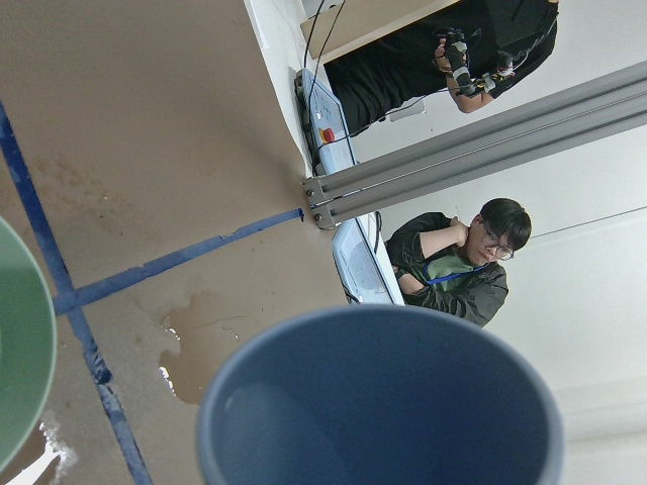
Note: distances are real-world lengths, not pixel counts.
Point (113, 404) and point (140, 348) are 1.5 inches apart.
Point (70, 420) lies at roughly 9.2 inches from the camera.
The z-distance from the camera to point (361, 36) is 45.5 inches.
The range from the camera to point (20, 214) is 9.5 inches.
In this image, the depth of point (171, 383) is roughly 12.0 inches.
